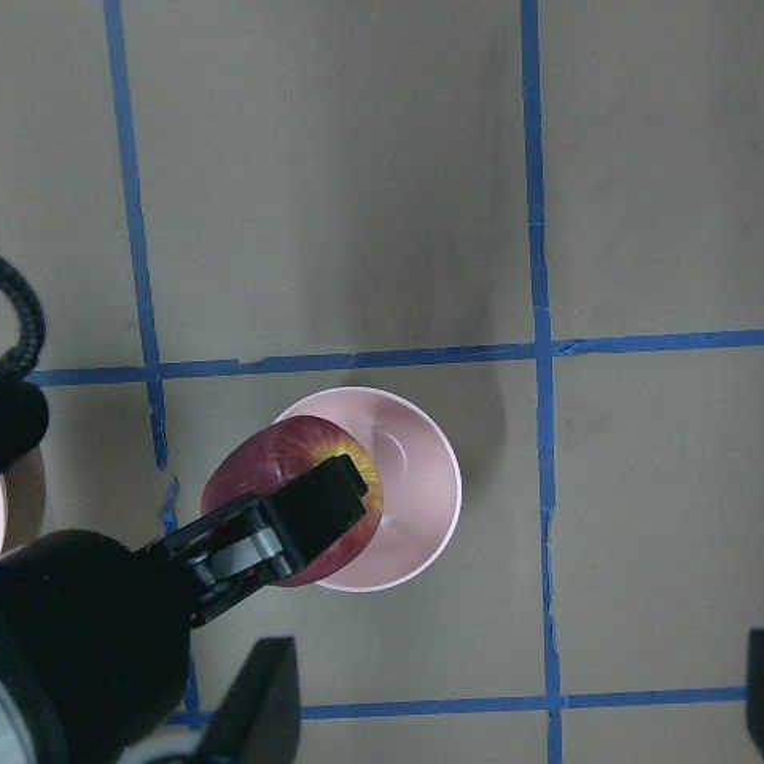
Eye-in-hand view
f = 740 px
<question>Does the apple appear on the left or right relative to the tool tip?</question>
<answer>left</answer>
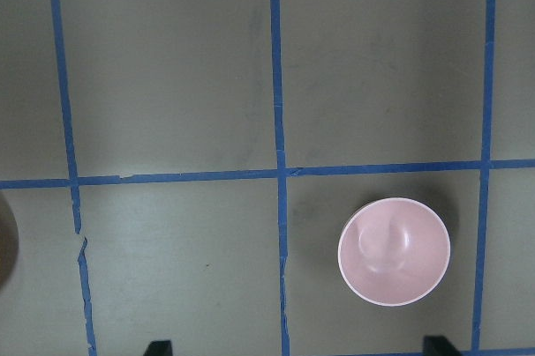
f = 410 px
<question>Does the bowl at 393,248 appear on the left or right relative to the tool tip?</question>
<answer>right</answer>
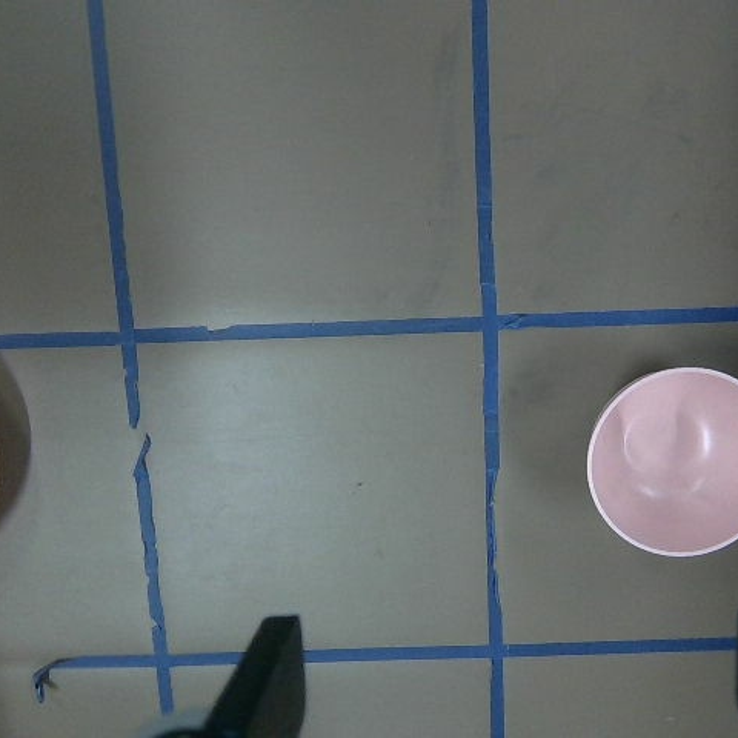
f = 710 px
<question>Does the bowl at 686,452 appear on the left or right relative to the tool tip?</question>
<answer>right</answer>
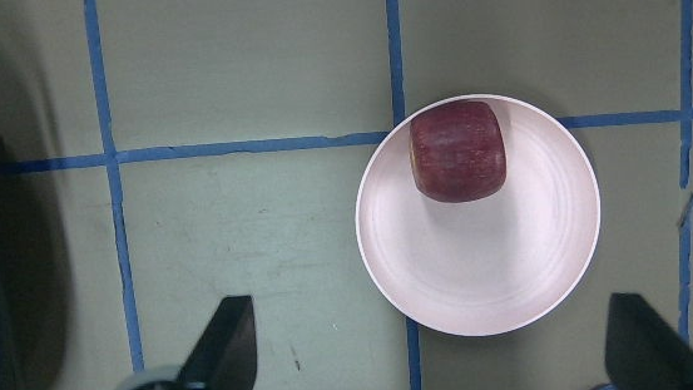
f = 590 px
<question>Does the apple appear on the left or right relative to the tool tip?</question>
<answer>right</answer>
